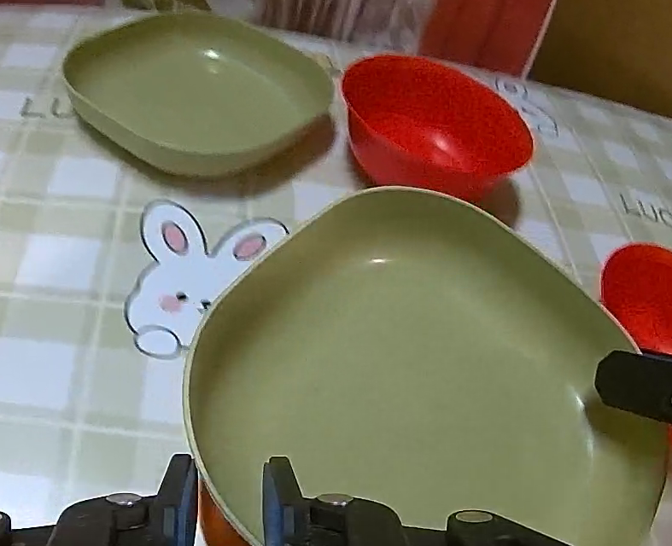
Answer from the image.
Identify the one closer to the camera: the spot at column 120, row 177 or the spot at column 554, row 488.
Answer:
That would be the spot at column 554, row 488.
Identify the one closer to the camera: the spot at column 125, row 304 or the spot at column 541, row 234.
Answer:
That would be the spot at column 125, row 304.
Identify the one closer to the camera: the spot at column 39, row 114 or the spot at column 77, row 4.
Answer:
That would be the spot at column 39, row 114.
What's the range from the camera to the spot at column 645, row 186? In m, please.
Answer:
Looks like 0.463 meters.
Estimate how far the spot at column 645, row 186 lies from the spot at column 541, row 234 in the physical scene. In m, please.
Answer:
Just about 0.155 meters.
